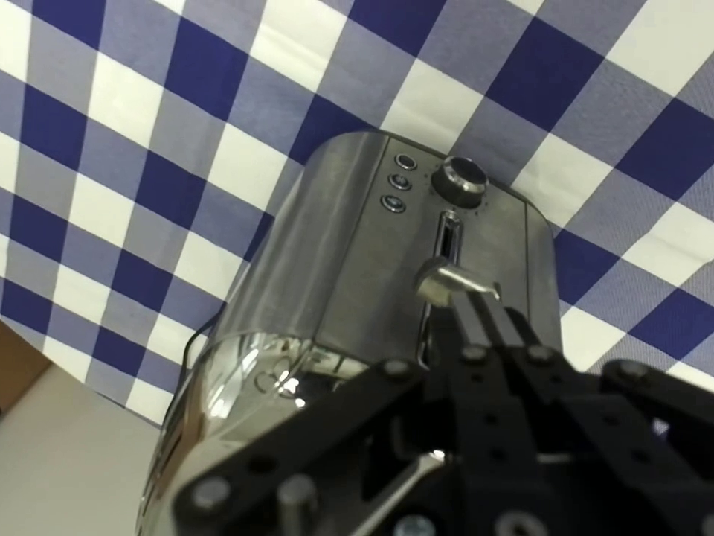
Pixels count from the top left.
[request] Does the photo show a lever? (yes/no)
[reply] Yes
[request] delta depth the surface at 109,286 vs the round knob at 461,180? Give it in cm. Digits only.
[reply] 16
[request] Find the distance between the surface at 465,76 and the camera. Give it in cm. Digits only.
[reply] 28
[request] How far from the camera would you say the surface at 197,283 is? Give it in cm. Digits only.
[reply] 40
